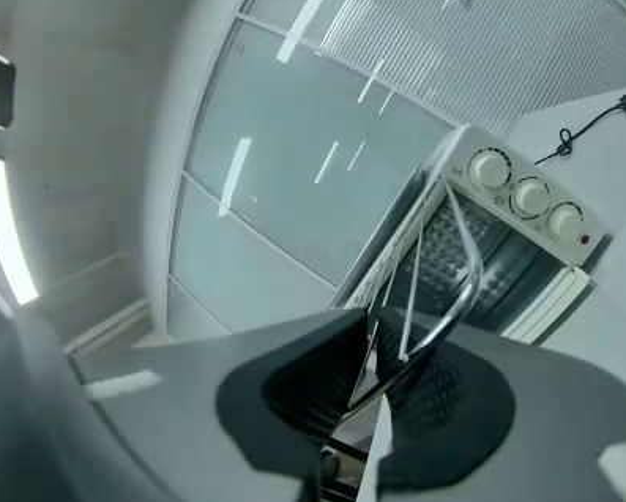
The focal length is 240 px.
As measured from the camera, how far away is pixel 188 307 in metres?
2.294

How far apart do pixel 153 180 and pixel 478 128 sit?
2249mm

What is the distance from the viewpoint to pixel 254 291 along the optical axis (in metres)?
1.737

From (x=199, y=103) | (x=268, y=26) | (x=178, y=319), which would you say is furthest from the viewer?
(x=178, y=319)

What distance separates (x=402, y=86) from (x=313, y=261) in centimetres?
103.5

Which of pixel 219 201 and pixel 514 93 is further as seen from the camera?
pixel 219 201

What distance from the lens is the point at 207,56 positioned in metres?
1.164

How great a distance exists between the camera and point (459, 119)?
750 mm

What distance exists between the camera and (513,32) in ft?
1.540

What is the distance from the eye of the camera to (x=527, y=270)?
287 millimetres

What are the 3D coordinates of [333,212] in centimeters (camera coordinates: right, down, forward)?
(10.1, -19.5, 121.2)

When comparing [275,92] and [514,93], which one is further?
[275,92]

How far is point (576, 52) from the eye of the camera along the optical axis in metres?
0.362

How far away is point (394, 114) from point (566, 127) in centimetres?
69.4

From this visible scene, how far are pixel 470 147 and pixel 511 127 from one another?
866mm

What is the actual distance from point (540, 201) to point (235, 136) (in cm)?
145.9

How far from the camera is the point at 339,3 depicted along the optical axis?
0.736 metres

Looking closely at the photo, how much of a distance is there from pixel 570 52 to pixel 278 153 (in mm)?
1520

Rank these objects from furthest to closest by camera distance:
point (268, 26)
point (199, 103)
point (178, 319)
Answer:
point (178, 319) > point (199, 103) > point (268, 26)

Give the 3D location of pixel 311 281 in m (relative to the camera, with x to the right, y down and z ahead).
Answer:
(-0.011, 0.184, 1.473)

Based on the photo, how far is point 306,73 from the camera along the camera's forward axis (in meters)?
0.960

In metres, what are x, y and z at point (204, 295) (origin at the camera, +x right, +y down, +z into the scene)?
(-0.922, 0.397, 2.071)

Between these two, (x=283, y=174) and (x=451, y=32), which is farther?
(x=283, y=174)
